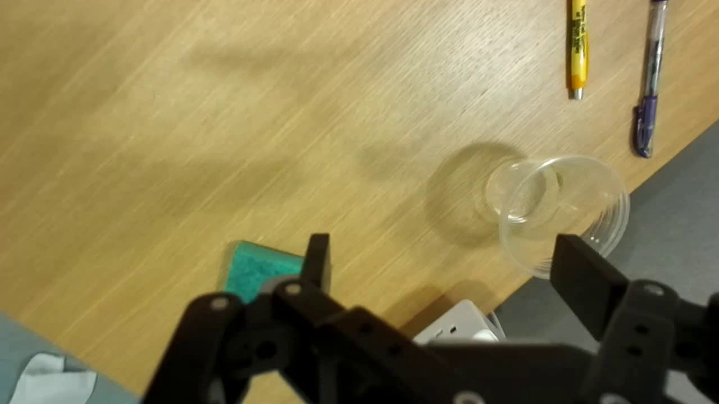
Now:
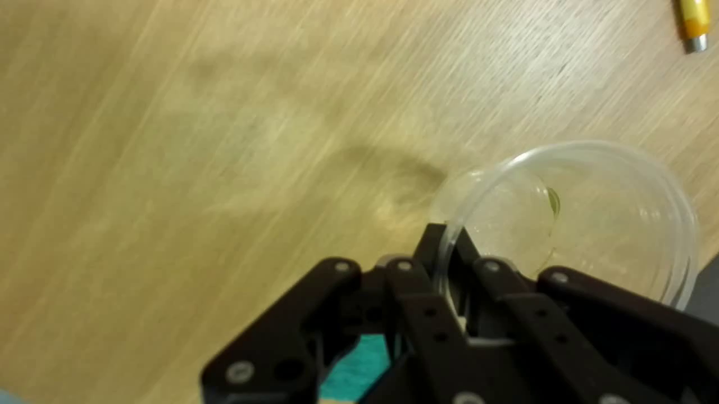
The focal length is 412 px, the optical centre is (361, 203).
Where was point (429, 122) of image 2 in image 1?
[380, 112]
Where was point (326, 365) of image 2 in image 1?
on the gripper
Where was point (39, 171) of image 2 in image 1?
[38, 90]
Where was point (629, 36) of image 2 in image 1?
[534, 78]
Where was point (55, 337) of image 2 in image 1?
[24, 239]
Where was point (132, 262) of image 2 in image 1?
[110, 184]
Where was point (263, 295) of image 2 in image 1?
[221, 229]
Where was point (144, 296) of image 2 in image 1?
[115, 215]
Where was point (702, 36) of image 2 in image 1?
[580, 89]
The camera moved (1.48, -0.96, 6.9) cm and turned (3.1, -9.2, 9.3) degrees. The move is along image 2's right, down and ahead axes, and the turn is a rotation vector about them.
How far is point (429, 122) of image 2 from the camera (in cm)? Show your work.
Match in image 1: (380, 112)
Lens distortion: small
Corrected for the turn = (380, 112) rotated by (-3.1, 9.2, -9.3) degrees = (433, 126)
Disparity in x = 433 - 429 = 4 px, too small to triangulate
Estimated depth ~ 26.0 cm
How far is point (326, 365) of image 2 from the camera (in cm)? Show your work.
Match in image 1: it moves with the camera, so can't triangulate
Estimated depth ~ 10.0 cm
